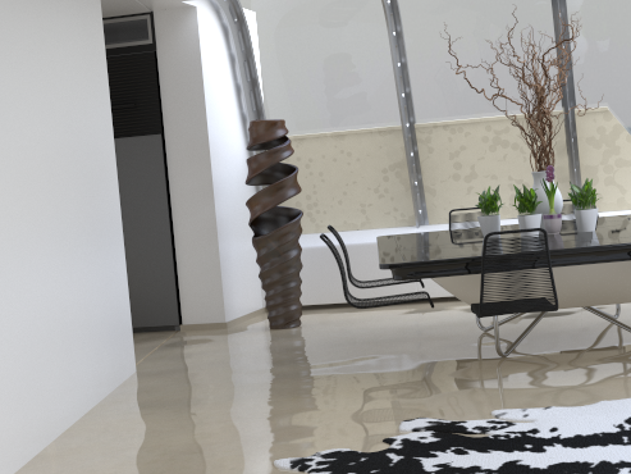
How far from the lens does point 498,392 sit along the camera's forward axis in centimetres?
630

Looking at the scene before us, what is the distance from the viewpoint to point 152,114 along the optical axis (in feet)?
34.2

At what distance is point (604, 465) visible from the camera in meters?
4.56

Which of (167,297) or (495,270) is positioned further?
(167,297)

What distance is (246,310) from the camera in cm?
1089

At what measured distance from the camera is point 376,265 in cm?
1094

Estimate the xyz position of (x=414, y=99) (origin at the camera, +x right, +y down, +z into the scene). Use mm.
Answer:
(954, -1330, 10917)

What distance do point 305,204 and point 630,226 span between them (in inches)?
172

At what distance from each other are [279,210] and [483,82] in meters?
2.32

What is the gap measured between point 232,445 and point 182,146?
511 cm

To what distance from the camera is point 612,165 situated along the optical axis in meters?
10.6

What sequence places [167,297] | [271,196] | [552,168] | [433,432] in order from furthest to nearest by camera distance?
1. [167,297]
2. [271,196]
3. [552,168]
4. [433,432]

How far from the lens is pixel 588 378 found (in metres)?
6.43

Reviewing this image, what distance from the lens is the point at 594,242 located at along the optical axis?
661 cm

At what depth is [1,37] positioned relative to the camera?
5925mm

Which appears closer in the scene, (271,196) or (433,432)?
(433,432)

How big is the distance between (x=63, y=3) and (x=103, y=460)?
3032 millimetres

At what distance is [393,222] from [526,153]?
5.00 feet

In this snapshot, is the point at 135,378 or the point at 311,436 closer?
the point at 311,436

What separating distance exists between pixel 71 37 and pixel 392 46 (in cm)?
391

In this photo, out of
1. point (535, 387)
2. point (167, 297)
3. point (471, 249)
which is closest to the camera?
point (535, 387)

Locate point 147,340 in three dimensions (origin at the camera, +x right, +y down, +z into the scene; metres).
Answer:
(-1.46, 0.90, 10.08)

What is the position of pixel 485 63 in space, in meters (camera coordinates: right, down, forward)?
(1.61, -1.64, 10.61)
